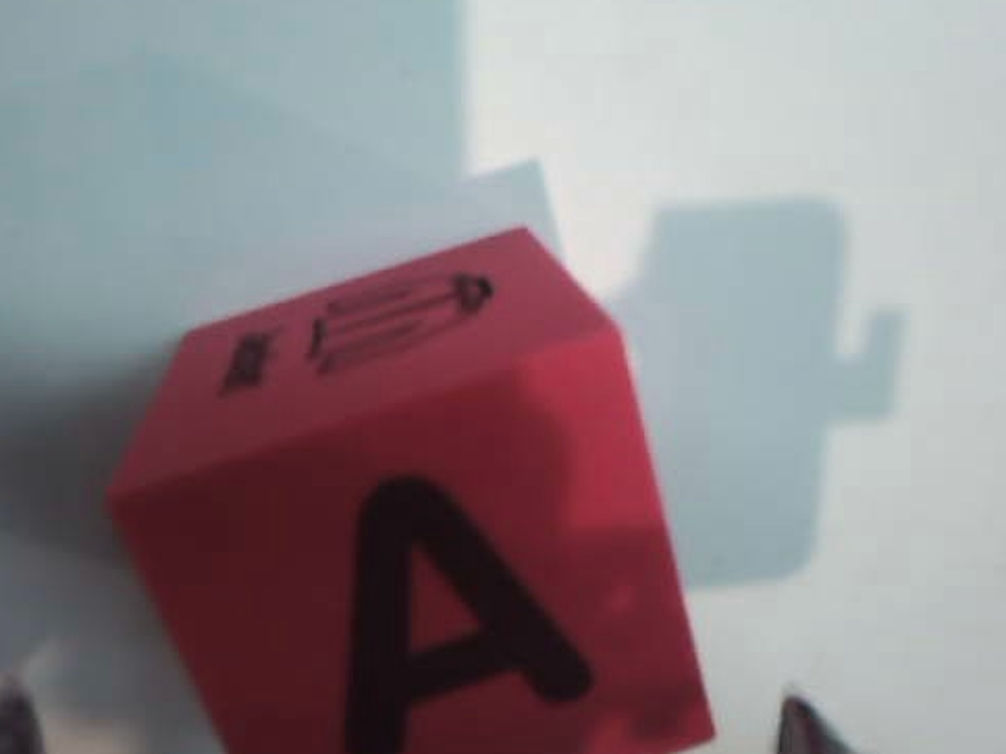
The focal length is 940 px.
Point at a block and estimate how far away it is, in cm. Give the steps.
Position in the image: (387, 509)
Opposite edges: (168, 629), (654, 476)
Size in the image = sqrt((654 - 168)**2 + (629 - 476)**2) = 510 px
Actual size ~ 5.0 cm
Depth = focal length * actual size / size in the image = 940 * 5.0 / 510 = 9.2 cm
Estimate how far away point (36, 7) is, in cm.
11.8
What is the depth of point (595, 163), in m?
0.135
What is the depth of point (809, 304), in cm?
14.7
